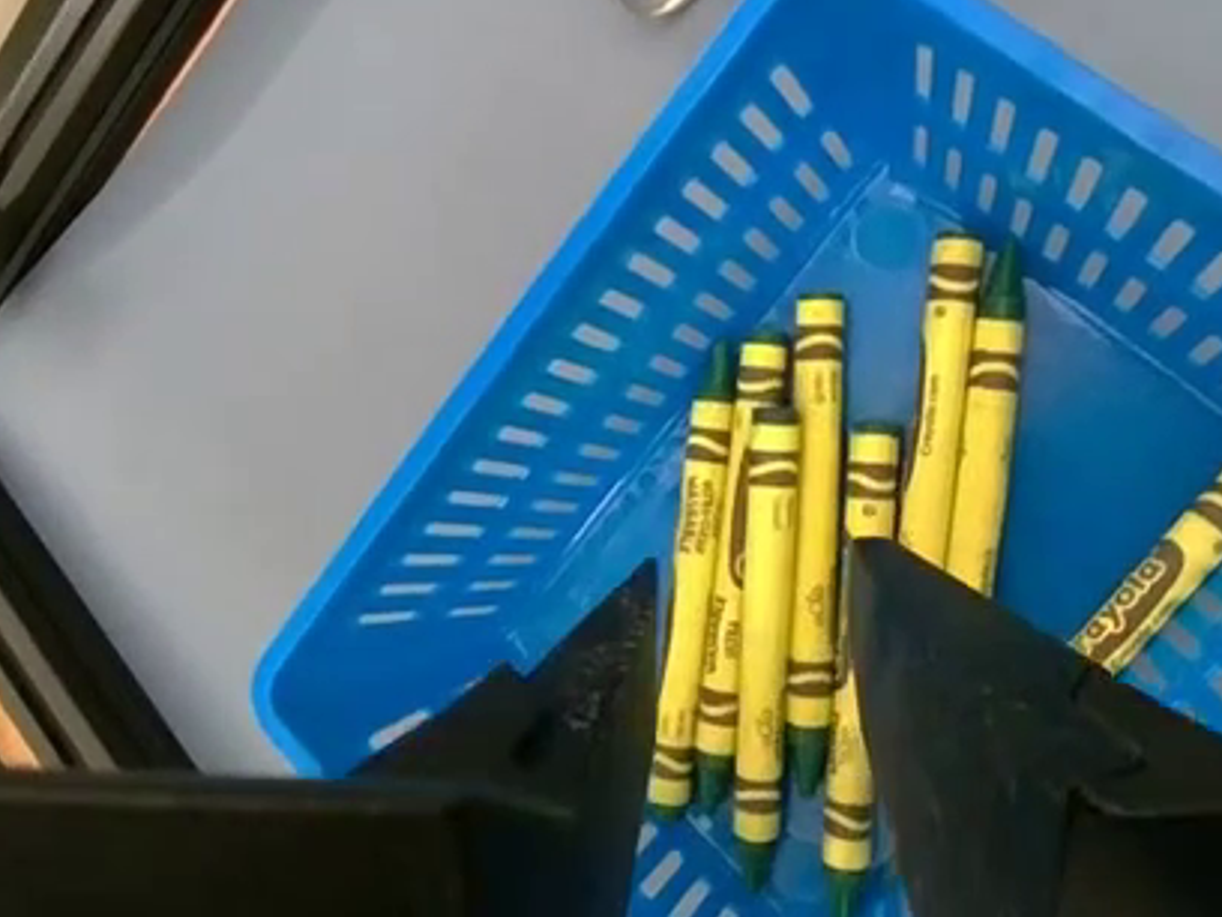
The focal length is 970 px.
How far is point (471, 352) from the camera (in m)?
0.210
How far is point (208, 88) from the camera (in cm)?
23.8
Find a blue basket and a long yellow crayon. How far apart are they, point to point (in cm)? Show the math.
Blue basket: pixel (876, 112), depth ≈ 16.0 cm
Long yellow crayon: pixel (822, 307), depth ≈ 17.5 cm
Offset in the image plane ≈ 3.1 cm
Depth offset = 17.5 - 16.0 = 1.5 cm
Distance = sqrt(offset in the image plane^2 + depth offset^2) = sqrt(3.1^2 + 1.5^2) = 3.4 cm
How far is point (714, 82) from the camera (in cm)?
13.4
